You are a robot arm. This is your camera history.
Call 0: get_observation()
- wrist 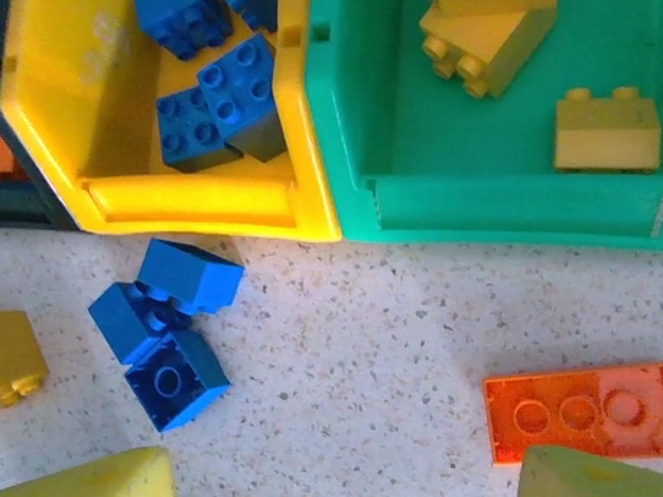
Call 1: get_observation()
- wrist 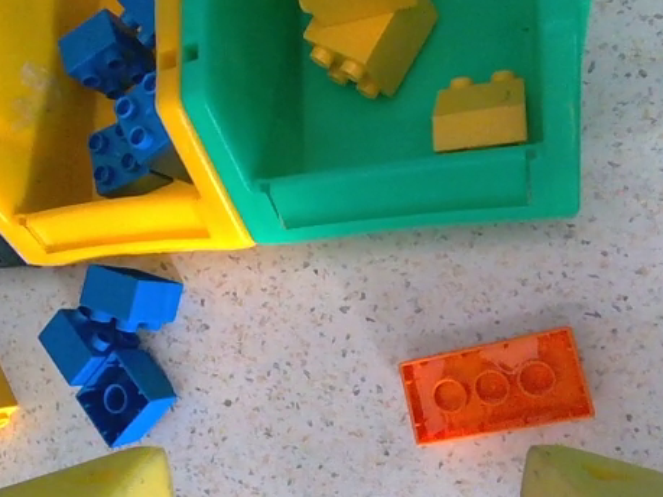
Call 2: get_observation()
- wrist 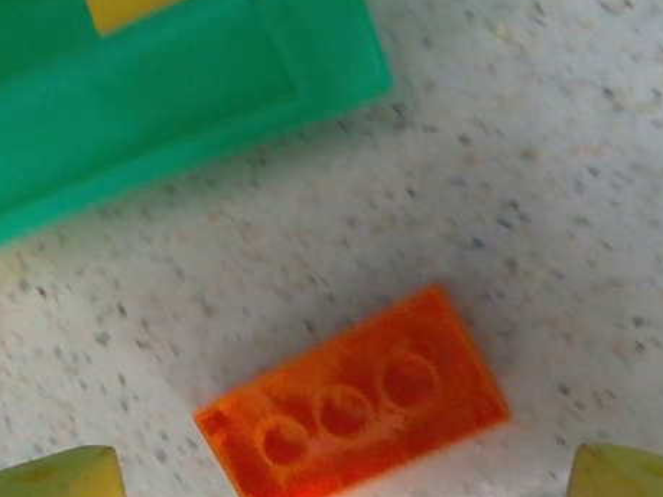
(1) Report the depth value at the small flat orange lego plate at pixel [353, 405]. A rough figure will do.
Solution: Approx. 12 centimeters.
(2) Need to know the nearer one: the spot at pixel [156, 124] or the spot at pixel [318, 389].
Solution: The spot at pixel [156, 124].
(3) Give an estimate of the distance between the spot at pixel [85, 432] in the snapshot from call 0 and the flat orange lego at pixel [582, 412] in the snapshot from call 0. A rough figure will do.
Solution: Approx. 23 centimeters.
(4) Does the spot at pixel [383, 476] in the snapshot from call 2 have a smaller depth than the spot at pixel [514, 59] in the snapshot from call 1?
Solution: Yes.
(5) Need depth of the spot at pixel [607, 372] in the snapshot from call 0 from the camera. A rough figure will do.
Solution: Approx. 20 centimeters.
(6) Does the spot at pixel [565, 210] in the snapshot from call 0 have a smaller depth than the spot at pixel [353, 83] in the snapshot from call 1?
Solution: Yes.
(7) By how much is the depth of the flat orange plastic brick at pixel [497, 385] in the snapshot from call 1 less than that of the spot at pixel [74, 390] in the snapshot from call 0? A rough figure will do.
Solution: 8 centimeters.
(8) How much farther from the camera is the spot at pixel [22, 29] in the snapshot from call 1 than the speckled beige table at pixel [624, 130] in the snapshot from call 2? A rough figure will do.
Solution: 15 centimeters.
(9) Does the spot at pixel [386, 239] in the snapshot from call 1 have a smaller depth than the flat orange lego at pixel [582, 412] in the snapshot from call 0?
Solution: No.
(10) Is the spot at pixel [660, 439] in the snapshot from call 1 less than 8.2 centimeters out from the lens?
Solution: No.
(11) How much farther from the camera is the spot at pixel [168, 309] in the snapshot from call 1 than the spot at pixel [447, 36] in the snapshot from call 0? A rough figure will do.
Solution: 6 centimeters.
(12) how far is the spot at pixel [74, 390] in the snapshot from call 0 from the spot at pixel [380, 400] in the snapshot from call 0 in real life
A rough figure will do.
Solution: Approx. 16 centimeters.
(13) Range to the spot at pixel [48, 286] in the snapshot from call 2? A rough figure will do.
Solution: Approx. 15 centimeters.
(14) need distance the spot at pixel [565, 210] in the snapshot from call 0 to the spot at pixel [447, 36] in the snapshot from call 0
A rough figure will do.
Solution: Approx. 7 centimeters.
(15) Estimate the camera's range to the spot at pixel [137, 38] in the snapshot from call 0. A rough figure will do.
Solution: Approx. 26 centimeters.
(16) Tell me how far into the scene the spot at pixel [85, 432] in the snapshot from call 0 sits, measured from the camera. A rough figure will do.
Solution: Approx. 28 centimeters.
